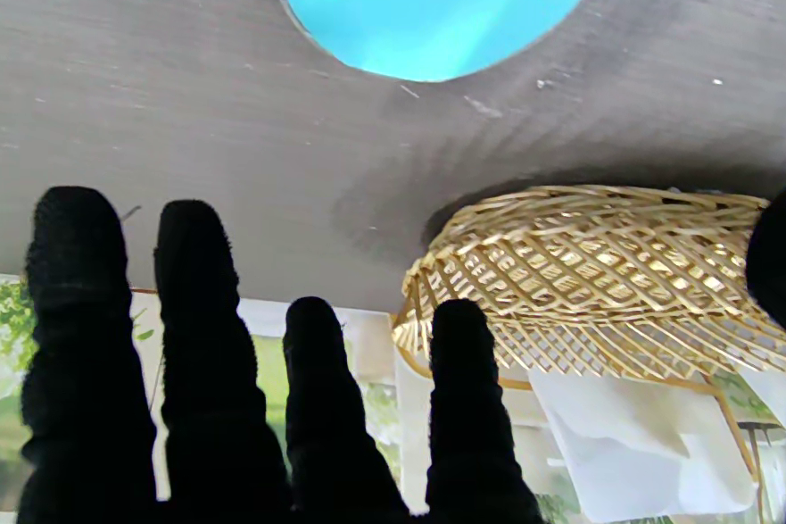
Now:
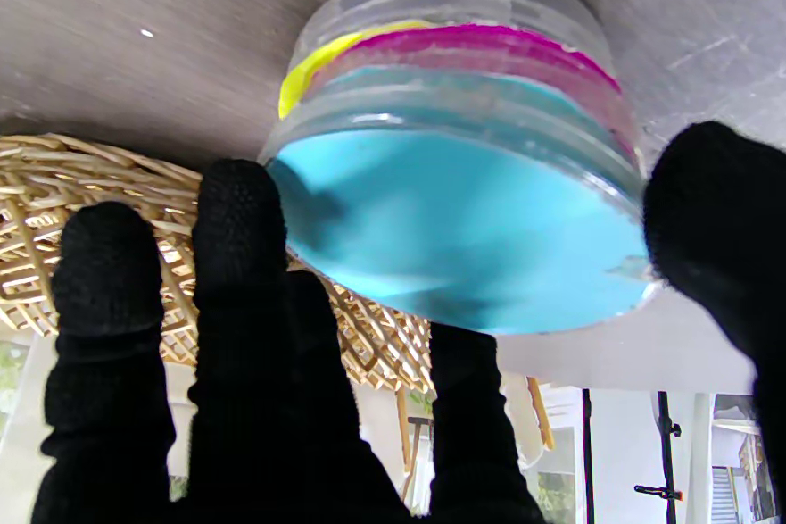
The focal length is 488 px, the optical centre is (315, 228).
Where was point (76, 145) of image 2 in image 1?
[561, 190]
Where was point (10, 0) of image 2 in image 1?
[608, 89]
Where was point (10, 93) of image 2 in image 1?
[531, 161]
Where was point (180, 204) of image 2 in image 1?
[668, 216]
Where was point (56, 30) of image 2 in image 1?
[627, 101]
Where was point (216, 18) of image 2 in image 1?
out of view
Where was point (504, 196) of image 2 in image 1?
out of view
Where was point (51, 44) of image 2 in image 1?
[613, 112]
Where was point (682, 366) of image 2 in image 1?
out of view
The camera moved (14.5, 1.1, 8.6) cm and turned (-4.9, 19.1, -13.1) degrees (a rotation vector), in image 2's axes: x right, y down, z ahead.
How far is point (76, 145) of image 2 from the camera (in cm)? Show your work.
In image 1: (561, 190)
Lens distortion: small
With the camera's turn undone = (561, 190) rotated by (4.9, -19.1, 13.1) degrees = (389, 188)
Parallax in x = 389 - 76 = 313 px
Pixels from centre = 389 - 315 = 74 px
Depth = (focal length · move right - pixels from centre · move ahead) / parallax = (488 · 14.5 - 74 · 8.6) / 313 = (7076 - 636.4) / 313 = 6439.6 / 313 = 20.6 cm
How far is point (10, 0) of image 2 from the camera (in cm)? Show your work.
In image 1: (608, 89)
Lens distortion: small
With the camera's turn undone = (608, 89) rotated by (4.9, -19.1, 13.1) degrees = (447, 110)
Parallax in x = 447 - 10 = 437 px
Pixels from centre = 447 - 315 = 132 px
Depth = (focal length · move right - pixels from centre · move ahead) / parallax = (488 · 14.5 - 132 · 8.6) / 437 = (7076 - 1135.2) / 437 = 5940.8 / 437 = 13.6 cm
